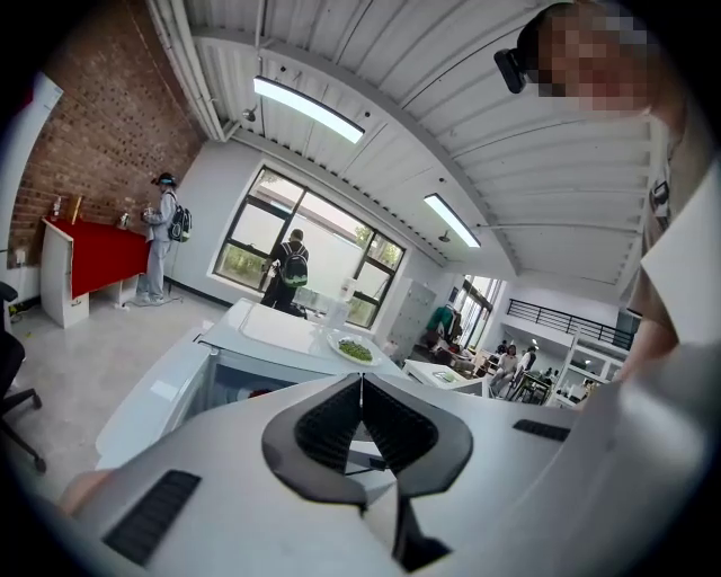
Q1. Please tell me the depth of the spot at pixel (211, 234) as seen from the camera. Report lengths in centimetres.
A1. 221 centimeters

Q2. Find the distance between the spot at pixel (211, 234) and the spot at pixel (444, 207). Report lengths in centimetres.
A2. 349 centimeters

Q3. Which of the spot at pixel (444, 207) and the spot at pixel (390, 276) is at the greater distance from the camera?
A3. the spot at pixel (390, 276)

